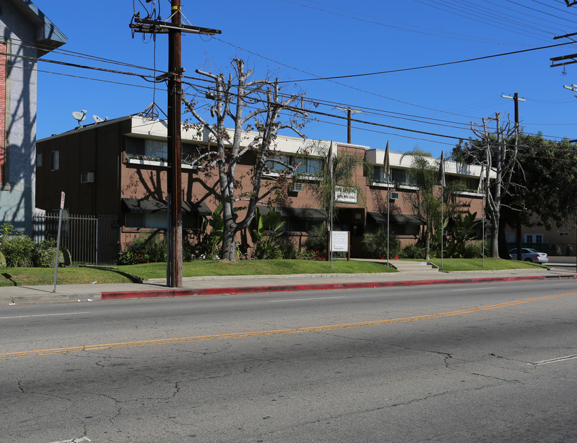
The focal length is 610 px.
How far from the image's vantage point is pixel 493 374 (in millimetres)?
7788

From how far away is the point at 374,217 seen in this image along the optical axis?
39.4 m

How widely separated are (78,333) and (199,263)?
16.8 metres

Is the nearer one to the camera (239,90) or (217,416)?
(217,416)

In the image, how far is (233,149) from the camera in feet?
96.0

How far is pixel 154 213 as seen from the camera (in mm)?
29896

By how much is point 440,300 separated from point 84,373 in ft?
39.1

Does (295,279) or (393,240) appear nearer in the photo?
(295,279)

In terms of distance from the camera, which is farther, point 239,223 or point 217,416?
point 239,223

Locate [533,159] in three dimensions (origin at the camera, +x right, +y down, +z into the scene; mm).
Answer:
(20856, -5292, 52414)

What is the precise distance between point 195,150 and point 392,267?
39.6 ft

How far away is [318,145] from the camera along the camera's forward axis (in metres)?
35.5

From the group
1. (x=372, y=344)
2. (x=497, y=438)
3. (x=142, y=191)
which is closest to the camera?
(x=497, y=438)

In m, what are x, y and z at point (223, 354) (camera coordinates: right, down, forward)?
(-0.90, 1.86, 8.62)

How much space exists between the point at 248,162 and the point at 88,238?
366 inches

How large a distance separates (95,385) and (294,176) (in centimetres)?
2578

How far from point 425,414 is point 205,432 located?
7.10ft

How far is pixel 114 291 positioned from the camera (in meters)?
18.1

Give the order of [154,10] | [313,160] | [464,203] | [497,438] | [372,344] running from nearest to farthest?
[497,438]
[372,344]
[154,10]
[313,160]
[464,203]

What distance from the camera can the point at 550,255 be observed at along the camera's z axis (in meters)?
61.5

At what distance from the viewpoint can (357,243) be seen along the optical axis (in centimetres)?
4052

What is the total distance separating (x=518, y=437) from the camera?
212 inches

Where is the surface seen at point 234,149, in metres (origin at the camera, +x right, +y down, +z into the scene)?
(-2.59, -3.42, 29.21)
